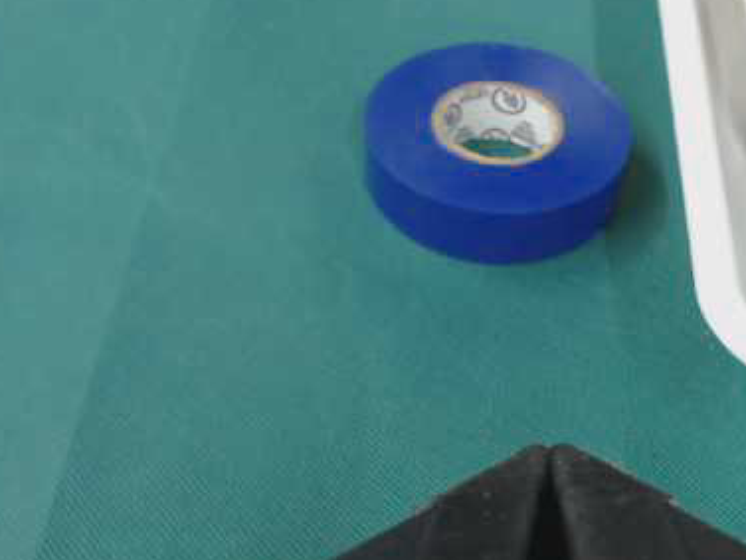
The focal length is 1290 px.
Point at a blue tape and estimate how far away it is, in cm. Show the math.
Location: (499, 210)
Endpoints: (369, 153), (628, 153)
Size in pixels = 628 - 369 = 259 px
True size: about 7.0 cm
Distance from the camera = focal length * true size / size in pixels = 1290 * 7.0 / 259 = 34.9 cm
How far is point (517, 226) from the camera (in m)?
0.333
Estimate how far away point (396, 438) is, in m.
0.304
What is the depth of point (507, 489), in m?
0.131
